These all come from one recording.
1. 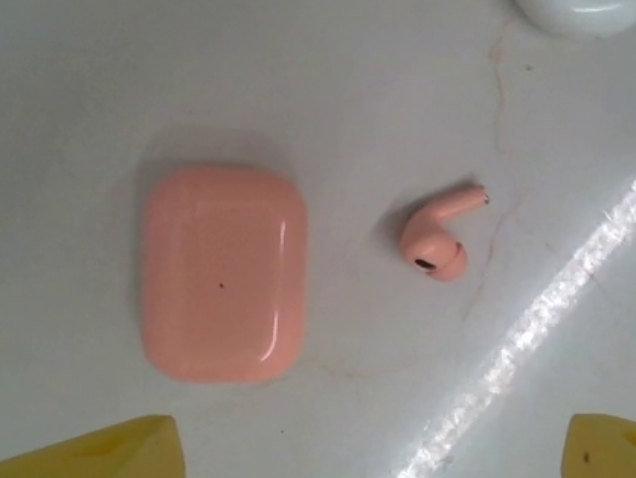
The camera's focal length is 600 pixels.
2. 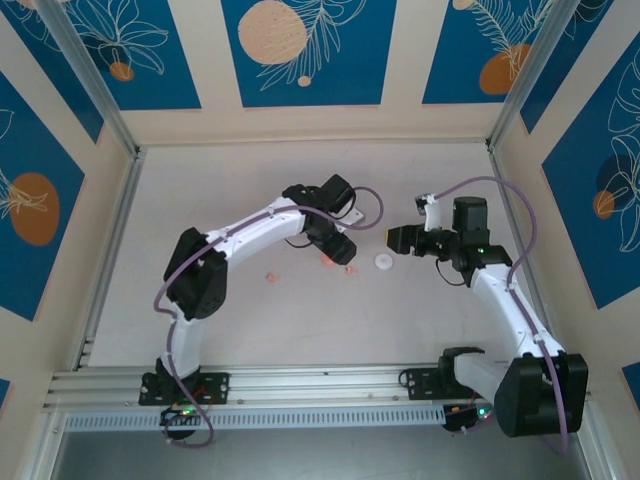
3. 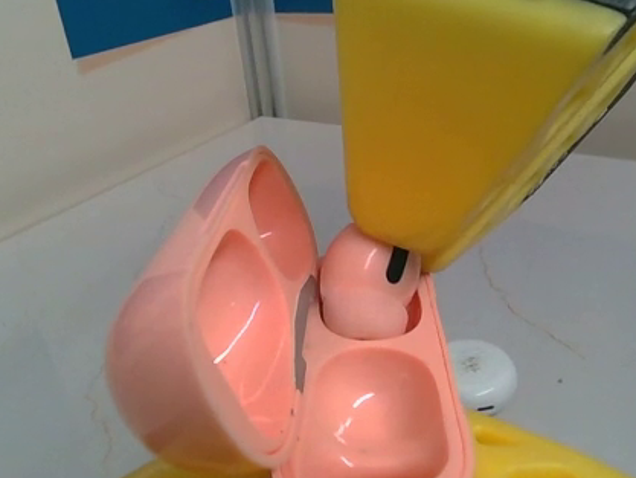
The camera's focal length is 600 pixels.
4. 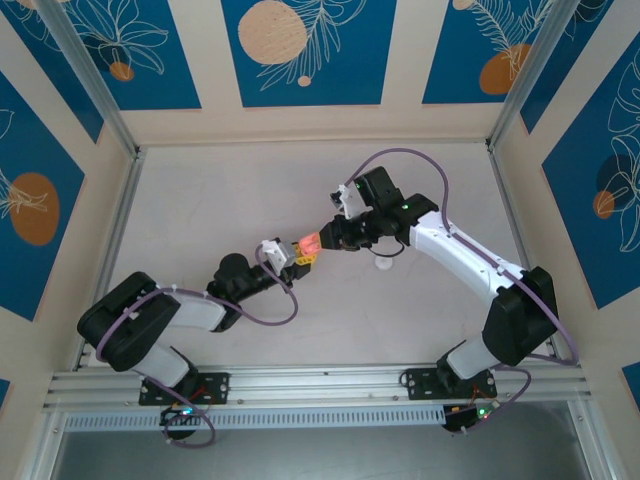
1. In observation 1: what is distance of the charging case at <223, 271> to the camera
About 6.3 inches.
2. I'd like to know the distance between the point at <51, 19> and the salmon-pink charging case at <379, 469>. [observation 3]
About 24.9 inches.
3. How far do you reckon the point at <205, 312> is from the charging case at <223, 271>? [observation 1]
About 0.5 inches.
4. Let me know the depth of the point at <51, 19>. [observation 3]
About 23.3 inches.
